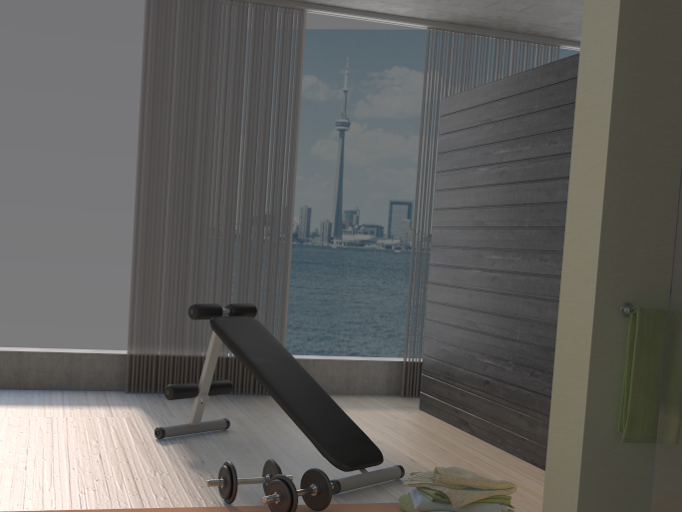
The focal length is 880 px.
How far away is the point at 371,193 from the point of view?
35829 mm

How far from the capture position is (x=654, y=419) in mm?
2805

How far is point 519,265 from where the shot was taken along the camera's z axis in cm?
498

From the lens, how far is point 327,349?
119 ft

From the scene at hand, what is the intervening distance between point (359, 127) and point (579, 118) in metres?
33.3

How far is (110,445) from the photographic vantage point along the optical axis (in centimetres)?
446

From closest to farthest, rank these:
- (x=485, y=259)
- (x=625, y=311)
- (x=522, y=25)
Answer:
1. (x=625, y=311)
2. (x=485, y=259)
3. (x=522, y=25)

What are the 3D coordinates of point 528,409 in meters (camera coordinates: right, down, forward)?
(1.01, 0.83, 4.78)

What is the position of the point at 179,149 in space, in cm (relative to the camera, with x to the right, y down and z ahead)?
(-110, -73, 603)

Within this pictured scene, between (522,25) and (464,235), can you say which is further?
(522,25)

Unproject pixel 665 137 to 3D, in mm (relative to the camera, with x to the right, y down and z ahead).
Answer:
(1024, -373, 2861)

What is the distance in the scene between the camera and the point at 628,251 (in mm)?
2832

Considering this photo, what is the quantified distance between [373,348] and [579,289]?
33.1m

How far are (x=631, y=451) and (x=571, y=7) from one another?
3.92 m

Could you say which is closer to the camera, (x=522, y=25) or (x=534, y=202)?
(x=534, y=202)

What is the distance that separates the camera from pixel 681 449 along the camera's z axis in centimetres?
242

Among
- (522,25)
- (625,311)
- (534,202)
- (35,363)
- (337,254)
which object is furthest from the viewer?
(337,254)

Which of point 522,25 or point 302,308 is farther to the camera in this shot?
point 302,308

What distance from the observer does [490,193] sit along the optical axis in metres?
5.37

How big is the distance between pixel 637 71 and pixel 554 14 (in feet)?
11.8

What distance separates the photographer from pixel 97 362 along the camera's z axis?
19.6 feet

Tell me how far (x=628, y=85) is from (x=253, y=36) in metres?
3.81

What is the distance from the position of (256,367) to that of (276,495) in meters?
1.00
